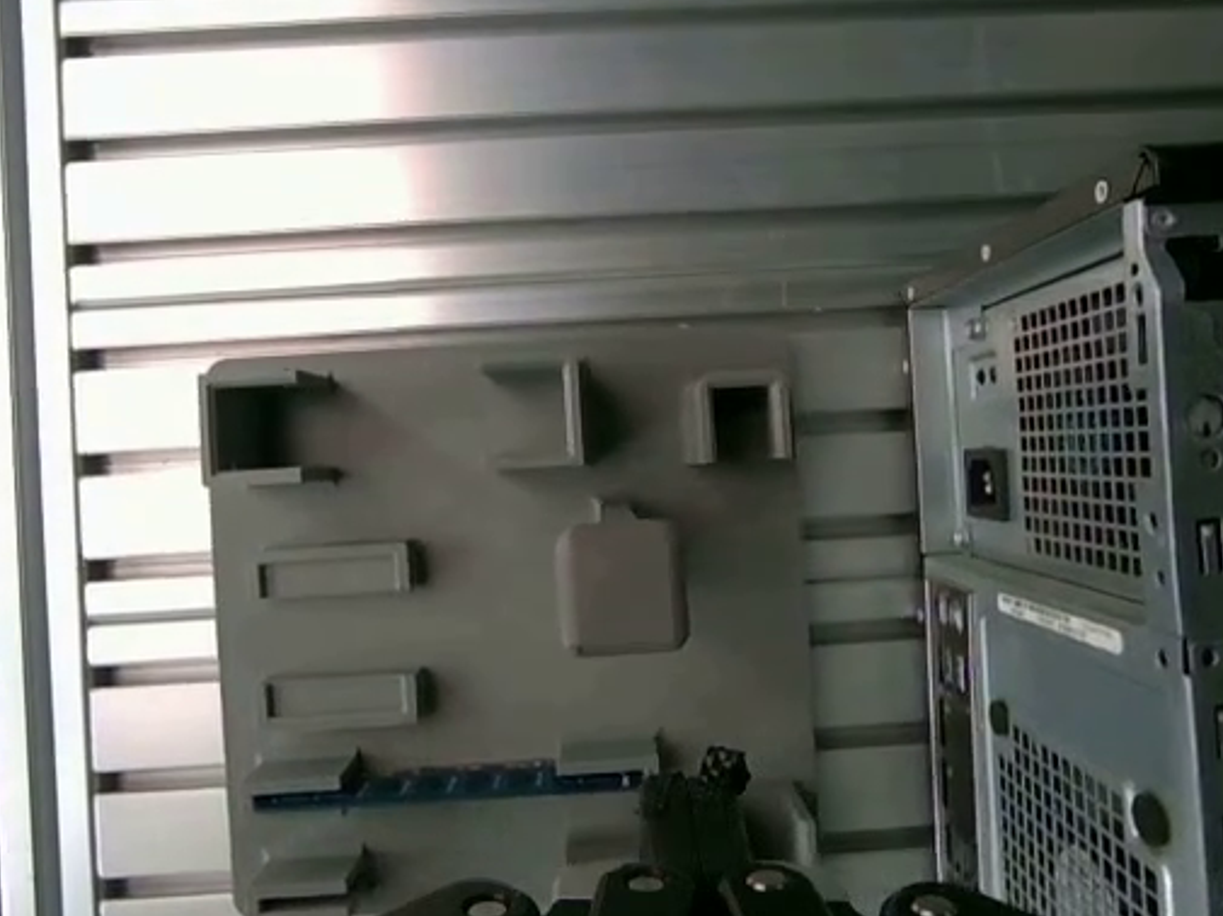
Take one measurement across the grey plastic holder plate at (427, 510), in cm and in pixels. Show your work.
Physical span ≈ 21.7 cm
Edges: (220, 643), (804, 601)
Apparent span = √((804 - 220)² + (643 - 601)²) = 586 px
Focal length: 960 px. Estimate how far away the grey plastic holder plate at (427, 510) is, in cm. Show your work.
Distance = focal length × physical span / apparent span = 960 × 21.7 / 586 = 35.5 cm
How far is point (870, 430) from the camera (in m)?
0.367
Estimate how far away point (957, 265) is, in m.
0.305
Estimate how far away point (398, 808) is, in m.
0.353
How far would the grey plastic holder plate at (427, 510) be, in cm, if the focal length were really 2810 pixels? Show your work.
Distance = focal length × physical span / apparent span = 2810 × 21.7 / 586 = 104.1 cm
